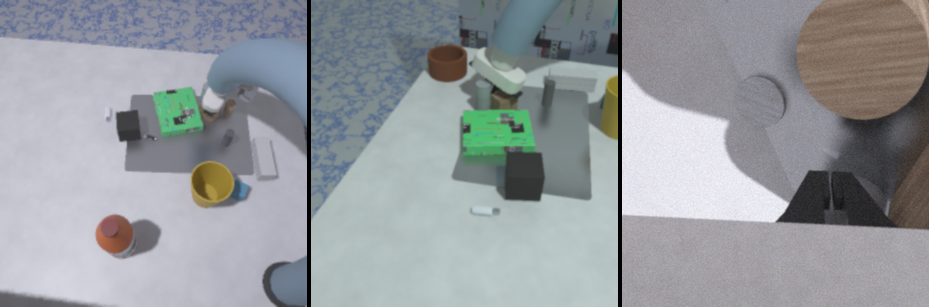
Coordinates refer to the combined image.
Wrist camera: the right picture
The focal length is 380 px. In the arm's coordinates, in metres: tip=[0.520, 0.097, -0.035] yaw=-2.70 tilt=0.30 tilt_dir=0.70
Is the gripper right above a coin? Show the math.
Coin: at (760, 101)
Going straight down, the gripper lands at: (841, 148)
Error right in the picture ≈ -0.029 m
Error up in the picture ≈ 0.013 m
Picture right, in the arm's axes = (cos(yaw), sin(yaw)) = (cos(-2.70), sin(-2.70)) = (-0.904, -0.427)
Picture up, in the arm's axes = (-sin(yaw), cos(yaw)) = (0.427, -0.904)
Move = error right × picture right + error up × picture up = -0.029 × (-0.904, -0.427) + 0.013 × (0.427, -0.904) = (0.032, 0.001) m
New position = tip + move = (0.520, 0.097) + (0.032, 0.001) = (0.552, 0.098) m
Length of the move = √(0.032² + 0.001²) = 0.032 m
Lined up (within 0.02 m)? 0.032 ≥ 0.02, so no
